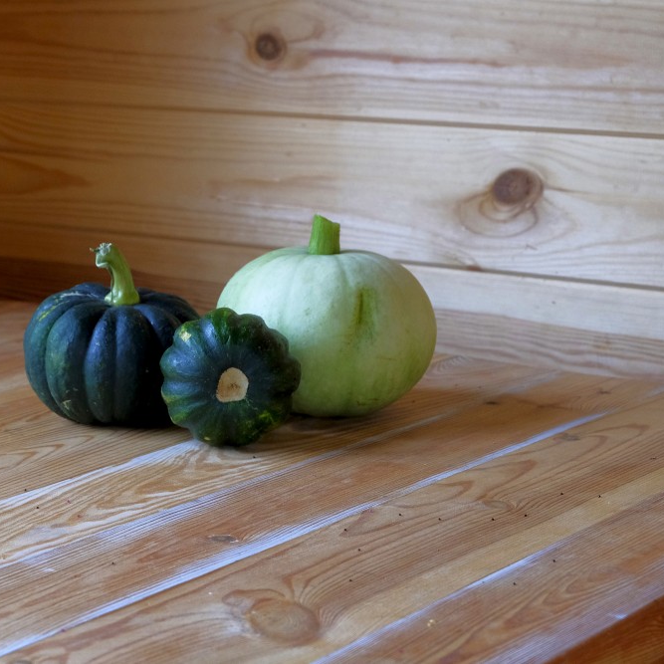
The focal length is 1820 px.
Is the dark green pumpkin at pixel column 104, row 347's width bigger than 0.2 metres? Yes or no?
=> No
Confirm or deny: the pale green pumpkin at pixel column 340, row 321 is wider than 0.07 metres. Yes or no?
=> Yes
